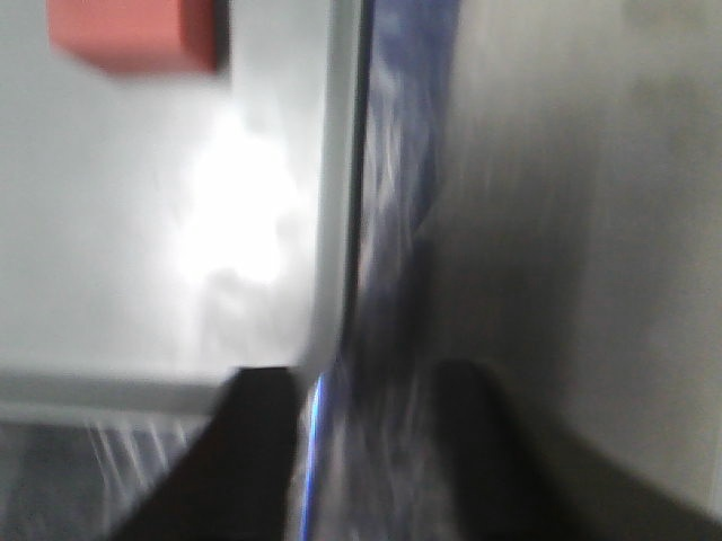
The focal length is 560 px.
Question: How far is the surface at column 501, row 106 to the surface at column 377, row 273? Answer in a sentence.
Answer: They're about 71 millimeters apart.

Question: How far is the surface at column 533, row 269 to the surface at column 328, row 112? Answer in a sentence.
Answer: They're about 88 millimeters apart.

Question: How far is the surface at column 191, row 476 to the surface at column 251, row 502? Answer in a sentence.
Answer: They're about 9 millimeters apart.

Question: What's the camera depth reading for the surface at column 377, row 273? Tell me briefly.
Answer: 195 millimeters, roughly.

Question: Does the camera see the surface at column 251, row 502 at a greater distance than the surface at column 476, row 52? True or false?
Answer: false

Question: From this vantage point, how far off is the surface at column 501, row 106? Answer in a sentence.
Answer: I'd say 191 millimeters.

